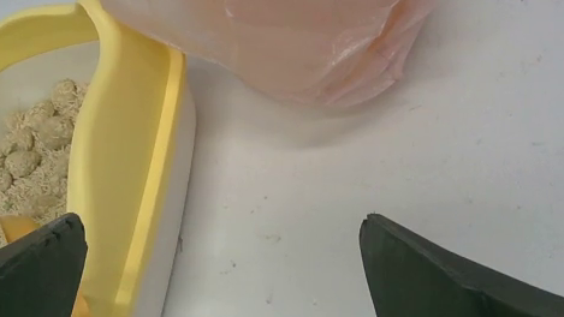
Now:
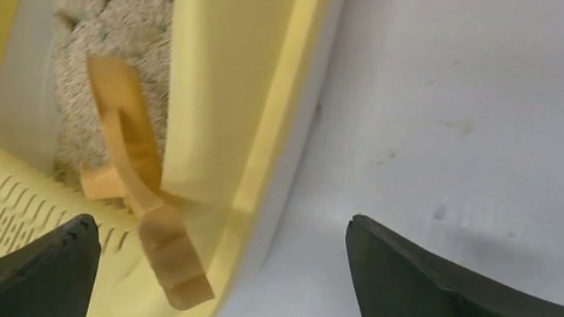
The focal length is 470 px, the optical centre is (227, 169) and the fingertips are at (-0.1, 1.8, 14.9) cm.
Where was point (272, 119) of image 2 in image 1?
[140, 236]
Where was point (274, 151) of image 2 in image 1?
[143, 258]
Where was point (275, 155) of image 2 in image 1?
[144, 261]
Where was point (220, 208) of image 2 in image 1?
[105, 302]
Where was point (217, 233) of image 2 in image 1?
out of view
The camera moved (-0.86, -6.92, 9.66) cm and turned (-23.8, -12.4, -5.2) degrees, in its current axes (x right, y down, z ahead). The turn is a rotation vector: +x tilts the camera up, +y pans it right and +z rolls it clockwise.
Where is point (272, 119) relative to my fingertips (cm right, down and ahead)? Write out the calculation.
In image 1: (140, 236)
Lens distortion: small
With the camera's turn undone = (140, 236) rotated by (23.8, 12.4, 5.2) degrees = (246, 33)
Disparity in y = 33 - 119 = -86 px
Pixels from centre = 33 - 169 = -136 px
Depth = (focal length * move down - pixels from centre * move ahead) / disparity = (470 * (-6.92) - (-136) * 9.66) / (-86) = (-3252.4 - (-1313.76)) / (-86) = -1938.64 / (-86) = 22.5 cm
Right of the camera = (x - centre x) * depth / focal length = (272 - 227) * 22.5 / 470 = 2.2 cm
Down from the camera = (y - centre y) * depth / focal length = (119 - 169) * 22.5 / 470 = -2.4 cm
Offset = (right, down, depth) - fingertips = (2.2, -2.4, 22.5) - (-0.1, 1.8, 14.9) = (2.3, -4.2, 7.6) cm
Between the fingers? no
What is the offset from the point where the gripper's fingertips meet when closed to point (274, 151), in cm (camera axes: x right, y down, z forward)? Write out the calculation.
In image 1: (143, 258)
Lens distortion: small
With the camera's turn undone = (143, 258) rotated by (23.8, 12.4, 5.2) degrees = (248, 56)
Disparity in y = 56 - 151 = -95 px
Pixels from centre = 56 - 169 = -113 px
Depth = (focal length * move down - pixels from centre * move ahead) / disparity = (470 * (-6.92) - (-113) * 9.66) / (-95) = (-3252.4 - (-1091.58)) / (-95) = -2160.82 / (-95) = 22.7 cm
Right of the camera = (x - centre x) * depth / focal length = (274 - 227) * 22.7 / 470 = 2.3 cm
Down from the camera = (y - centre y) * depth / focal length = (151 - 169) * 22.7 / 470 = -0.9 cm
Offset = (right, down, depth) - fingertips = (2.3, -0.9, 22.7) - (-0.1, 1.8, 14.9) = (2.4, -2.7, 7.8) cm
Between the fingers? no
